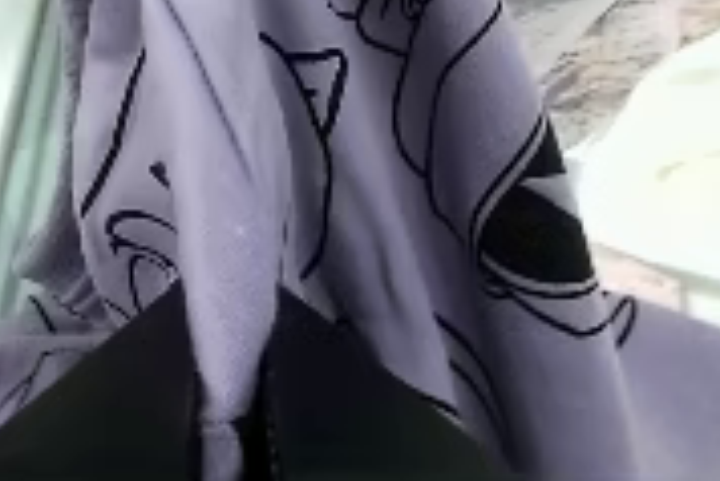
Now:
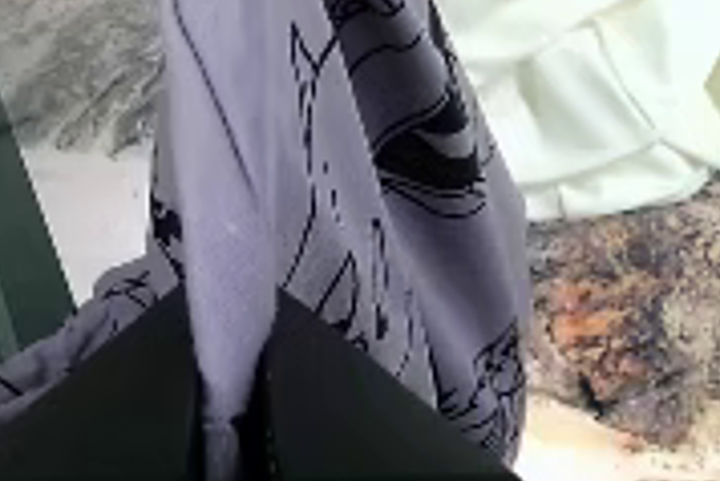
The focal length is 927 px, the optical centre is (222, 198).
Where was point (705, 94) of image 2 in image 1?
out of view
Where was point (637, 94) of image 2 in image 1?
out of view
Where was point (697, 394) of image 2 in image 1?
out of view
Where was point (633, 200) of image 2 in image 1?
out of view
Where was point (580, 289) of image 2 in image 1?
out of view
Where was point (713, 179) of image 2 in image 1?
out of view
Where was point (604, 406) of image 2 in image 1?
out of view
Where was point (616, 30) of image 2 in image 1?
out of view
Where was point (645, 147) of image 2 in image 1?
out of view
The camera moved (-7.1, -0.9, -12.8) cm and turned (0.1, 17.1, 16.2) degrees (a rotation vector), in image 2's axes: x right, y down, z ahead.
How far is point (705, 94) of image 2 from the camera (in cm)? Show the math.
Match in image 1: out of view, so can't triangulate
Estimated depth ≈ 54.7 cm
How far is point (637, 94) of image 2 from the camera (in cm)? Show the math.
Match in image 1: out of view, so can't triangulate
Estimated depth ≈ 54.2 cm
